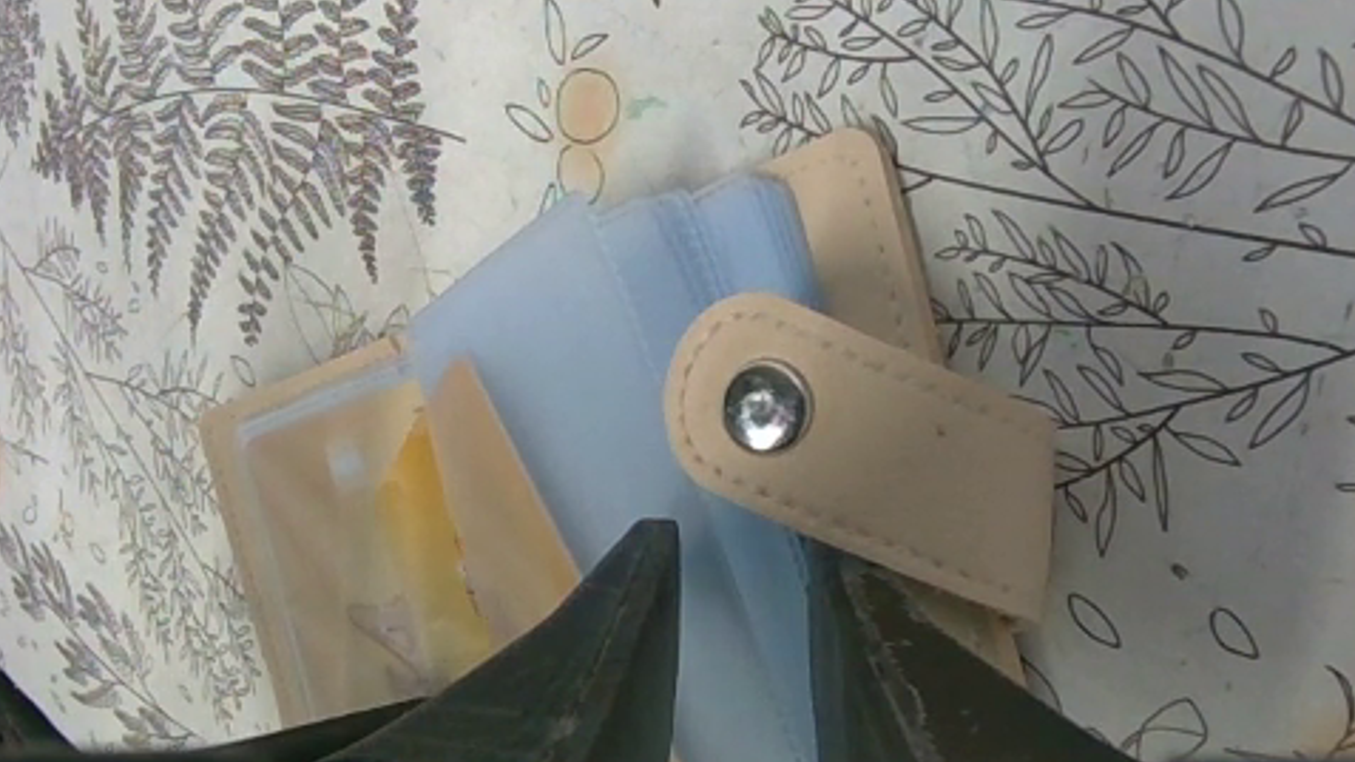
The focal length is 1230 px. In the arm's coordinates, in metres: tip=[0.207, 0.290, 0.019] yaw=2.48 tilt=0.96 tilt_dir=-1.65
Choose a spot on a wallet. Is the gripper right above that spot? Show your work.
Wallet: at (433, 473)
Where the gripper would land: (780, 543)
Error right in the picture ≈ -0.067 m
Error up in the picture ≈ 0.002 m
Picture right, in the arm's axes = (cos(yaw), sin(yaw)) = (cos(2.48), sin(2.48)) = (-0.789, 0.614)
Picture up, in the arm's axes = (-sin(yaw), cos(yaw)) = (-0.614, -0.789)
Move = error right · picture right + error up · picture up = -0.067 · (-0.789, 0.614) + 0.002 · (-0.614, -0.789) = (0.052, -0.043) m
New position = tip + move = (0.207, 0.290) + (0.052, -0.043) = (0.259, 0.247) m
Length of the move = √(0.052² + (-0.043)²) = 0.067 m
Lined up (within 0.02 m)? 0.067 ≥ 0.02, so no
